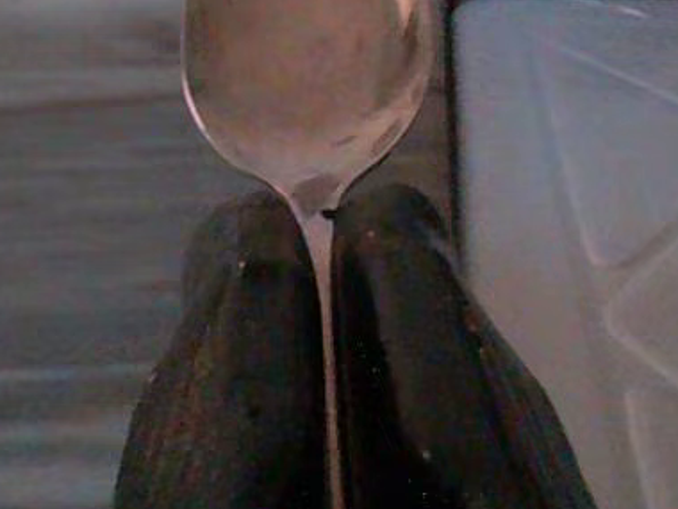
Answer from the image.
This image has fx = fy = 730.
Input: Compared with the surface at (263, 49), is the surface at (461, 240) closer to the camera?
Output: nope
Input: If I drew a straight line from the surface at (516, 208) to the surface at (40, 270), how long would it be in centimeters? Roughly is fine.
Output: 16 cm
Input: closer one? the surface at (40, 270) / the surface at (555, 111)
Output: the surface at (40, 270)
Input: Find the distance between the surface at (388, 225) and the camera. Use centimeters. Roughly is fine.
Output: 8 cm
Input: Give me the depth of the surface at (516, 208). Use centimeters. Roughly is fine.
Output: 26 cm
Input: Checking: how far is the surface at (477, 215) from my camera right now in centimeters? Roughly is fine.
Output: 25 cm
